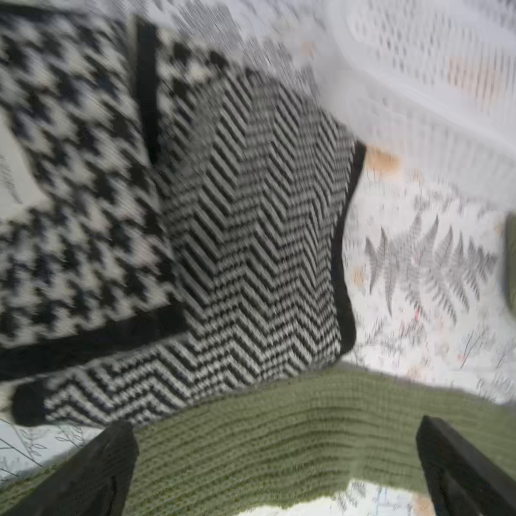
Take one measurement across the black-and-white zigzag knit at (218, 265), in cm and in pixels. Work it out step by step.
Actual size ≈ 22.8 cm
Opposite edges: (169, 414), (279, 84)
Size in the image = √((279 − 169)² + (414 − 84)²) = 348 px
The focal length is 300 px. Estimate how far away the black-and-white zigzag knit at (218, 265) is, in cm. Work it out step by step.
Distance from the camera = focal length × actual size / size in the image = 300 × 22.8 / 348 = 19.7 cm
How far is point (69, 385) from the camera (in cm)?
15.8
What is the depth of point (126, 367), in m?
0.167
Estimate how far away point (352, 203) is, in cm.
28.2
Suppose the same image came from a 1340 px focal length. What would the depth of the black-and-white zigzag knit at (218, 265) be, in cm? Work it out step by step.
Distance from the camera = focal length × actual size / size in the image = 1340 × 22.8 / 348 = 87.8 cm
